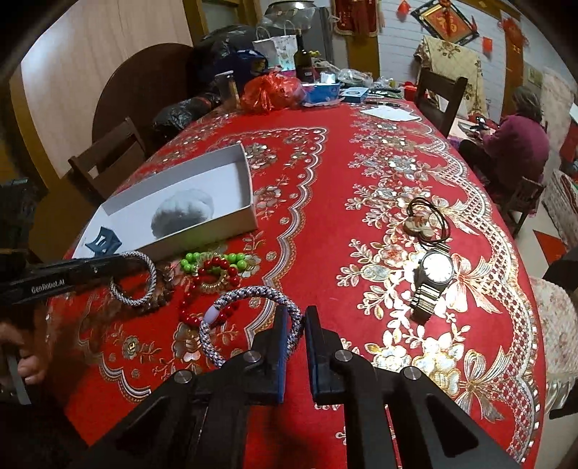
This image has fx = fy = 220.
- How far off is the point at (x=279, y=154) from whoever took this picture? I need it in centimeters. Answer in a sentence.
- The camera is 37.7 cm from the point at (x=279, y=154).
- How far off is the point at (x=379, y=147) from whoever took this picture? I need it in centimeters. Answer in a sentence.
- The camera is 35.7 cm from the point at (x=379, y=147).
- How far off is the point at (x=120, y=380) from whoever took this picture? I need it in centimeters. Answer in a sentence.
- The camera is 15.0 cm from the point at (x=120, y=380).
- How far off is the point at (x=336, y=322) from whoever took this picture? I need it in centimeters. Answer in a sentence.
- The camera is 17.1 cm from the point at (x=336, y=322).
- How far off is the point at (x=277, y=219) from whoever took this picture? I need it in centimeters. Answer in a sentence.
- The camera is 25.9 cm from the point at (x=277, y=219).
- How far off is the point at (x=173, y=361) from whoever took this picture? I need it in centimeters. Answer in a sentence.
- The camera is 16.4 cm from the point at (x=173, y=361).
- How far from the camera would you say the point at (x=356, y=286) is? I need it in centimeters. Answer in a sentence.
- It's about 18.8 cm away.
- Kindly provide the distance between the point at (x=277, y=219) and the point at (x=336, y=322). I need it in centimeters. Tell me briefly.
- roughly 14.0 cm
